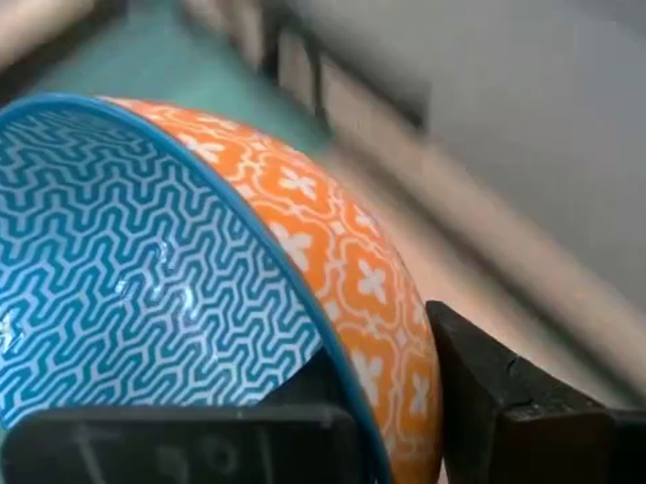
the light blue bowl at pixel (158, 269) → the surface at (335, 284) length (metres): 0.09
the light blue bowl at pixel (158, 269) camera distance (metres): 0.14
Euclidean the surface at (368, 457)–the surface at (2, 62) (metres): 0.56
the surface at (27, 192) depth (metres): 0.12
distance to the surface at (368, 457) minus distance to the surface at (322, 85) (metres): -0.34
